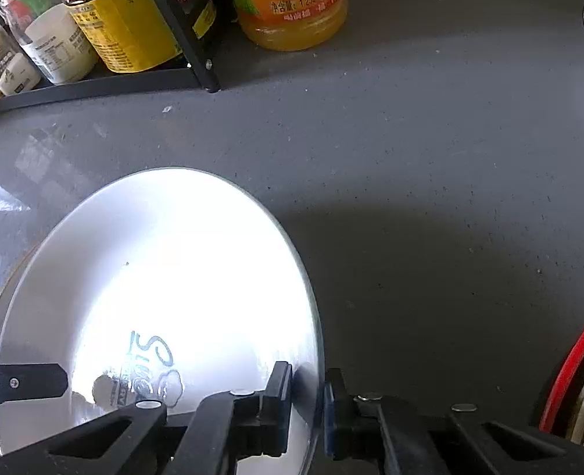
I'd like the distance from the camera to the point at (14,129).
About 366mm.
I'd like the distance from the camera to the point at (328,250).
About 241mm.
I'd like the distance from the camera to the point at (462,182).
About 241mm.
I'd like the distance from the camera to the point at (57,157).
About 328mm.
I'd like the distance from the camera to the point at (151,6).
About 254mm.
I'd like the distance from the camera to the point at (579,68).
About 259mm.
